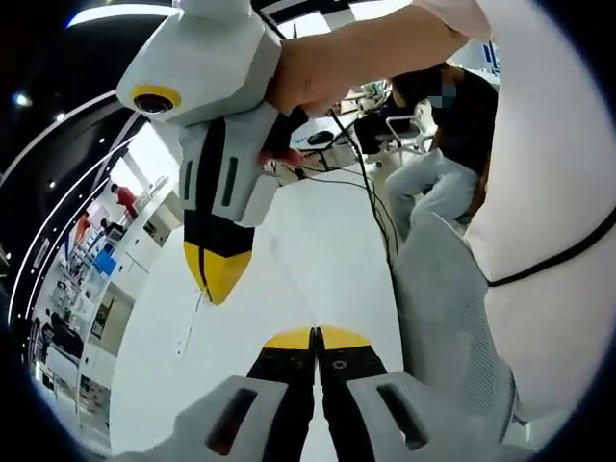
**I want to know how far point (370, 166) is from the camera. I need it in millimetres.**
Looks like 2016 mm.

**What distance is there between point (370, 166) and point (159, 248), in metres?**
It comes to 2.706 m.

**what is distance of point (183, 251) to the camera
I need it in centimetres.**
83.0 cm, roughly.

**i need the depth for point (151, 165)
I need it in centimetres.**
I'd estimate 374.0 cm.

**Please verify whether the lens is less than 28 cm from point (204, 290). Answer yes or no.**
yes

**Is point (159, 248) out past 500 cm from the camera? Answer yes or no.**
no

